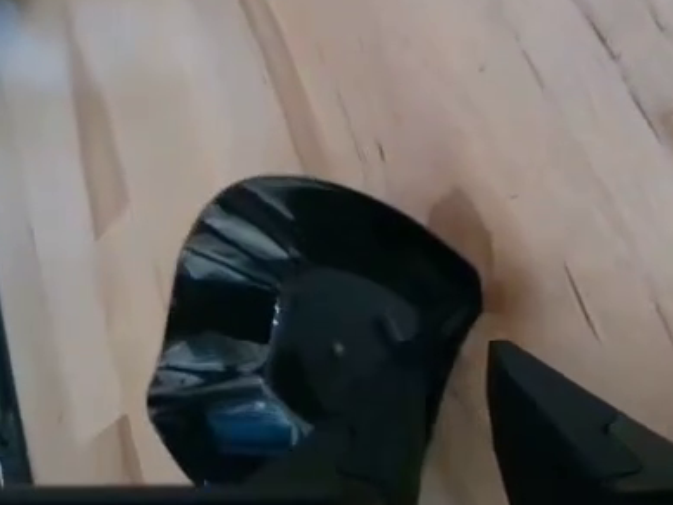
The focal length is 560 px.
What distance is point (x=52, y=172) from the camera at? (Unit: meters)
approx. 0.274 meters
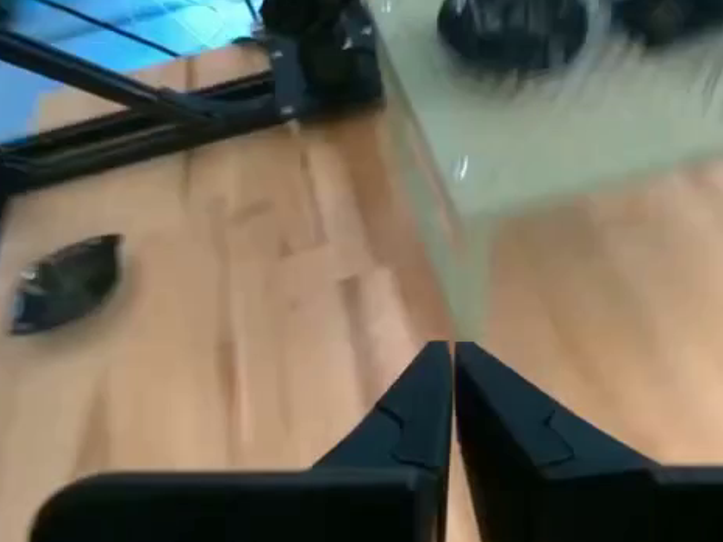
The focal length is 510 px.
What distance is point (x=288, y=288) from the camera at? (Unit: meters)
approx. 0.425 meters
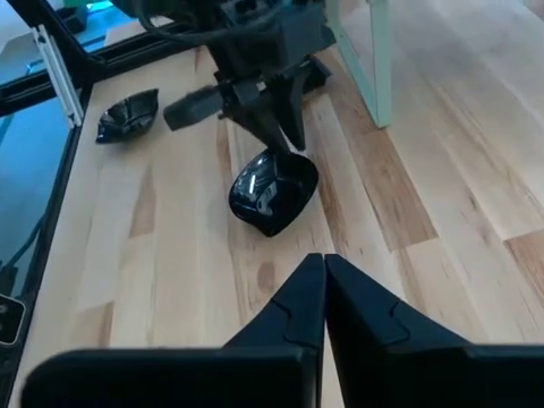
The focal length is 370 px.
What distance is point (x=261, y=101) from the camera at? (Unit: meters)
approx. 0.321 meters
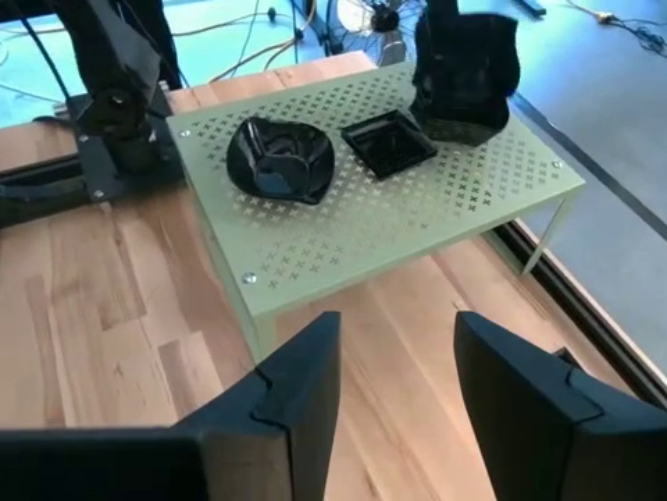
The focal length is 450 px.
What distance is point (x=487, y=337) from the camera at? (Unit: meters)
approx. 0.086 meters
